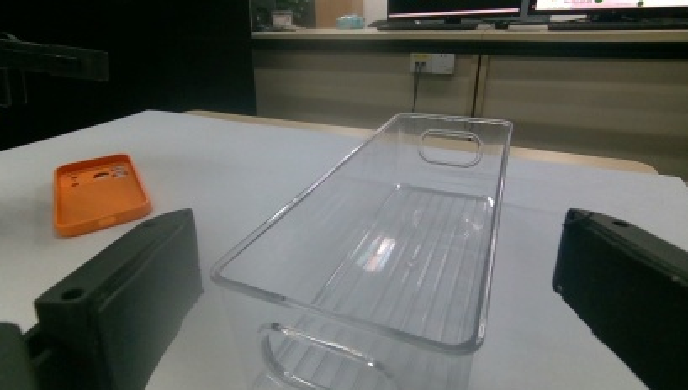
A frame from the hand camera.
In terms of distance to the camera, which is greater: the point at (288, 301) or the point at (571, 350)?
point at (571, 350)
Give me the depth of the point at (32, 56). In centimetres, please. Digits only.
27.6
Tell me the distance from the viewpoint to the point at (540, 121). In centimetres, please. Digits only.
140.0
please estimate depth for the point at (54, 239)
In centimetres, please. Digits only.
29.8
What depth would a depth sensor at the camera report for the point at (517, 27), in centimetres? Digits only.
141.6
How far into the scene is the point at (7, 268), counting from the camera, in centimetres? Digits only.
26.6
